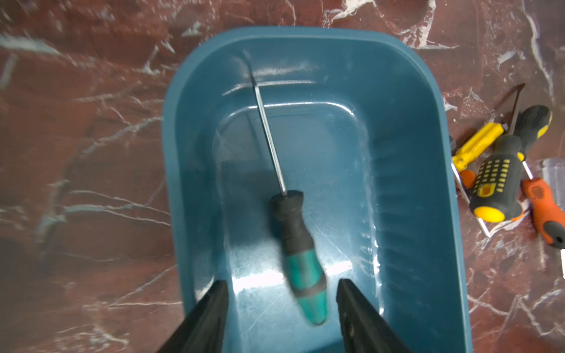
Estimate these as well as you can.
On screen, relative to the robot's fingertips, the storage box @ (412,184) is higher.
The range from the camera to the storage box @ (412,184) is 14.9 cm.
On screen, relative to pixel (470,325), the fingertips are higher.
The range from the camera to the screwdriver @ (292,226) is 14.1 cm.
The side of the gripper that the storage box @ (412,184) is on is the right.
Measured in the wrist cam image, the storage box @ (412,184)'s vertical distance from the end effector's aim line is 1.5 cm up.
